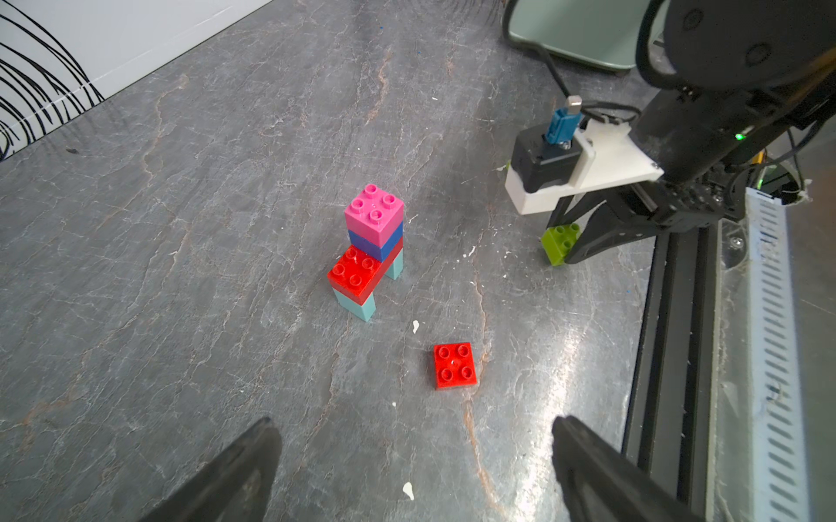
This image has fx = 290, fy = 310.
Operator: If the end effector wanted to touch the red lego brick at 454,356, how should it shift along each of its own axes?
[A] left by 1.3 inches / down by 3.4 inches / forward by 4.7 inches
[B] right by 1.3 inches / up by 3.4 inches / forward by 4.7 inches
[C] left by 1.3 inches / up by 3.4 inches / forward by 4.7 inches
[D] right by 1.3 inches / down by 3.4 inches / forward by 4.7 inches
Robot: [D]
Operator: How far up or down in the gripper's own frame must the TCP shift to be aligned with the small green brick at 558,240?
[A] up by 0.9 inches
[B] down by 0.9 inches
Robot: [B]
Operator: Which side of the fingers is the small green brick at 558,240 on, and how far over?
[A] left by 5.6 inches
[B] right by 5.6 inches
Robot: [B]
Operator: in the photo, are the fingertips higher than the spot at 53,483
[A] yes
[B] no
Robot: [A]
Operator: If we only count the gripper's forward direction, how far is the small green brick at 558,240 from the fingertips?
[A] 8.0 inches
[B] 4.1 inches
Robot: [A]
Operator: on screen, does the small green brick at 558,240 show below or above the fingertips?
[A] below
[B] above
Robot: [B]
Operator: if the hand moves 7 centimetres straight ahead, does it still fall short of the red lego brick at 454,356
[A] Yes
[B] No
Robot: [A]
